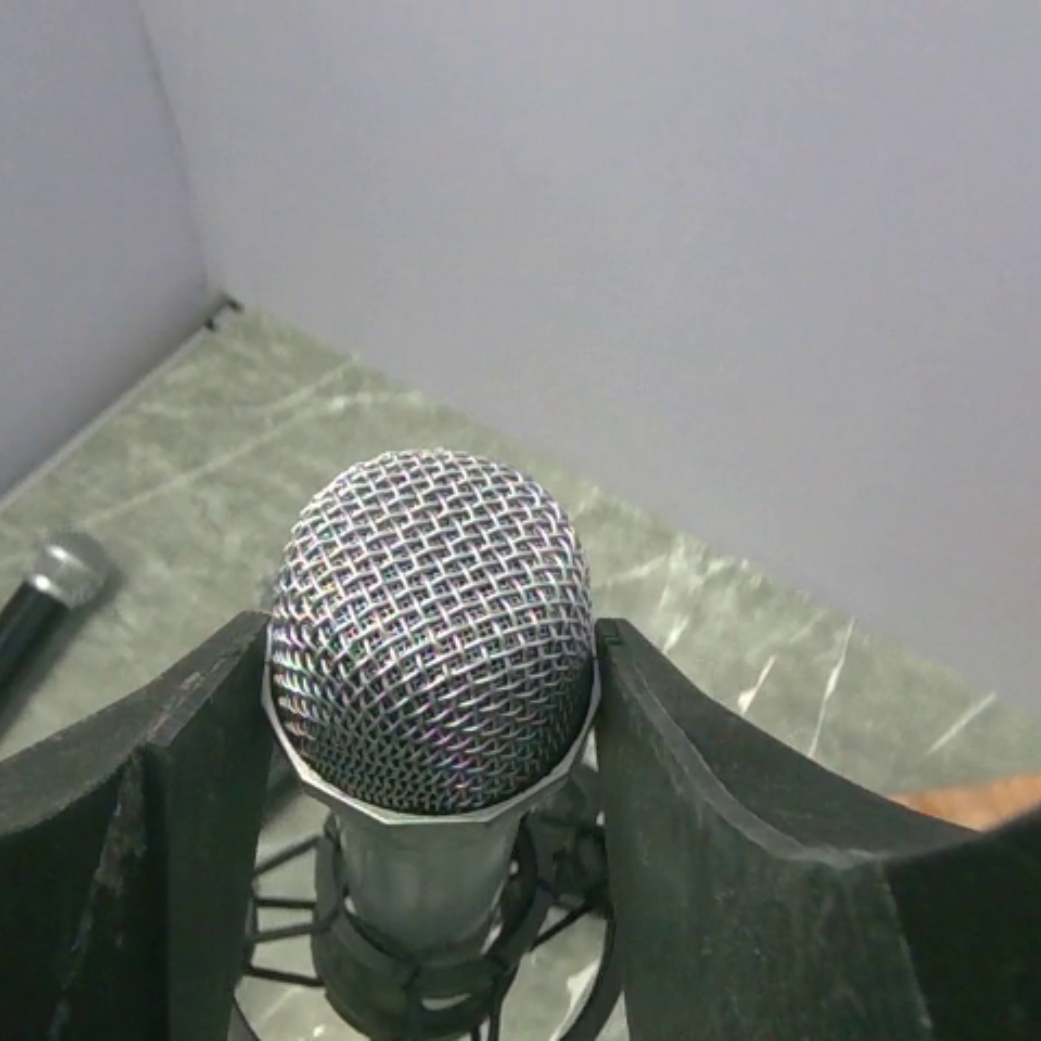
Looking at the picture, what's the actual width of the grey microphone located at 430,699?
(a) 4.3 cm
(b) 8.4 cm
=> (a)
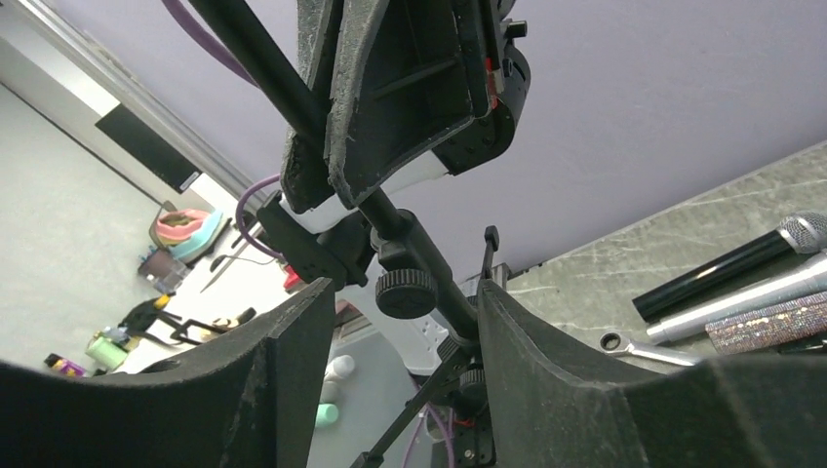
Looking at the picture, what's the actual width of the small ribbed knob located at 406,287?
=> 2.1 cm
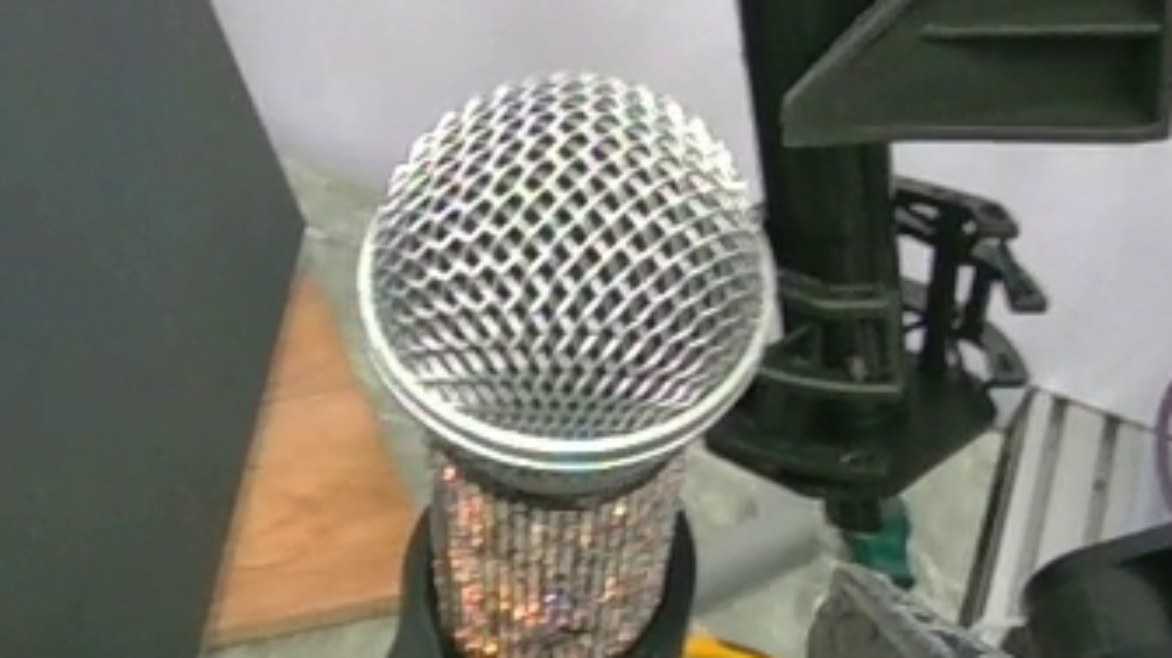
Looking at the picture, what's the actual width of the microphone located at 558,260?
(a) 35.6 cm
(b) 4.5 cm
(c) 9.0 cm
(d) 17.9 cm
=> (b)
